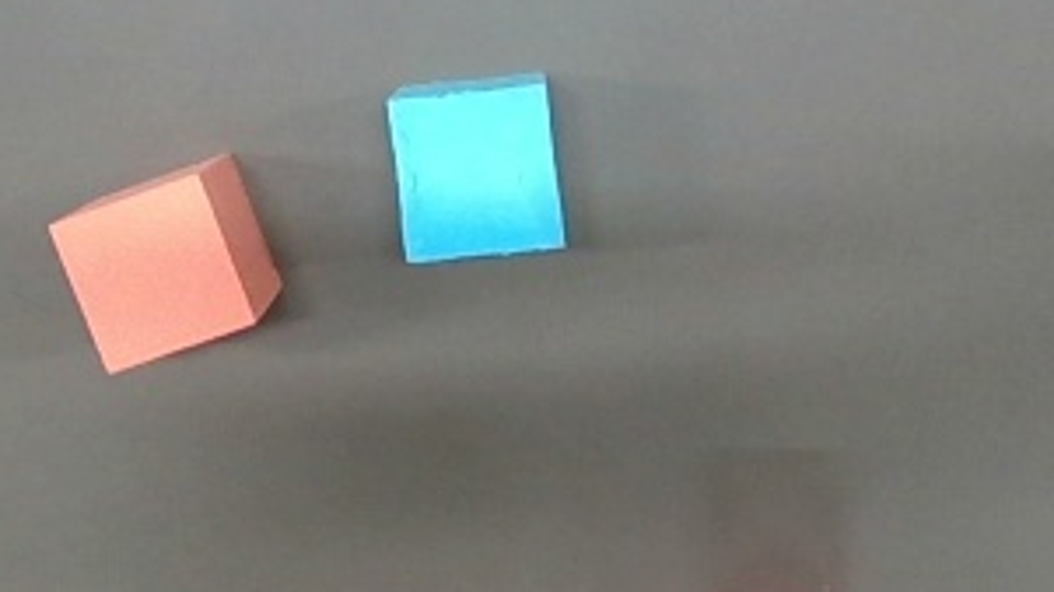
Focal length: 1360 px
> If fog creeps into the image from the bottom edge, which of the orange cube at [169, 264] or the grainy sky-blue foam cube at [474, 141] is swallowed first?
the orange cube
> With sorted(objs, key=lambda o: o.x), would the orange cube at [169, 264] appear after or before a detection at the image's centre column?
before
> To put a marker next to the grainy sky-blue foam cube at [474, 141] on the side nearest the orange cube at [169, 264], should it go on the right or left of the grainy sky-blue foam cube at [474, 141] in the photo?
left
